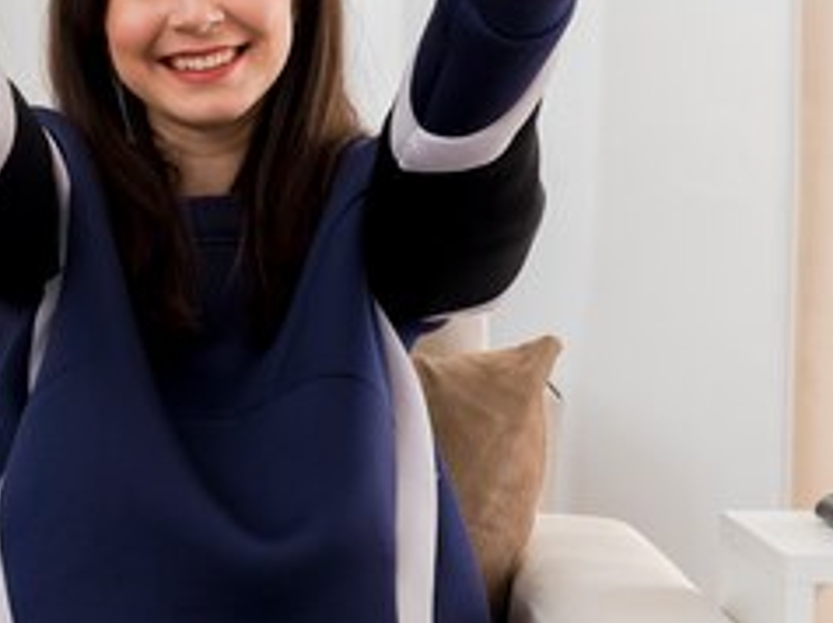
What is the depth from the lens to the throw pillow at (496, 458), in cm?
192.8
